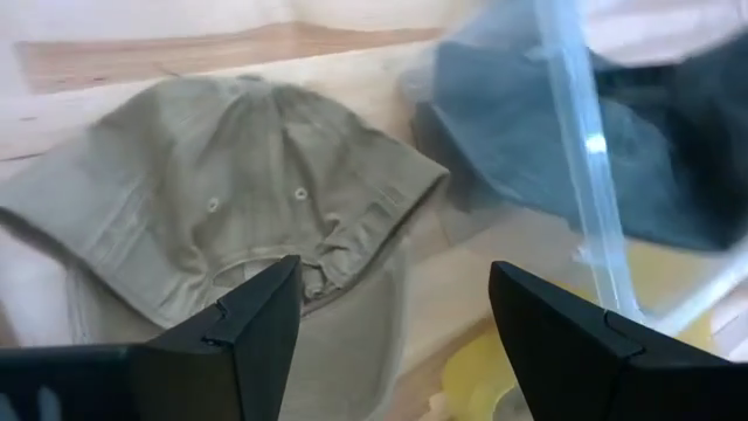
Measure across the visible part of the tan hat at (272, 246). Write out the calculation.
True size ≈ 23.0 cm
Endpoints: (42, 157), (403, 297)
Apparent size = √((403 - 42)² + (297 - 157)²) = 387 px
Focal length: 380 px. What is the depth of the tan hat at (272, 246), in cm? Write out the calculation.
Distance from the camera = focal length · true size / apparent size = 380 · 23.0 / 387 = 22.6 cm
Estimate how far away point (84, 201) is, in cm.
19.0
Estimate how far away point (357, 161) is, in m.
0.254
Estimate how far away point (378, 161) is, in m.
0.252
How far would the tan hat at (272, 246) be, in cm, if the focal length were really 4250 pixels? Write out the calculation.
Distance from the camera = focal length · true size / apparent size = 4250 · 23.0 / 387 = 252.6 cm
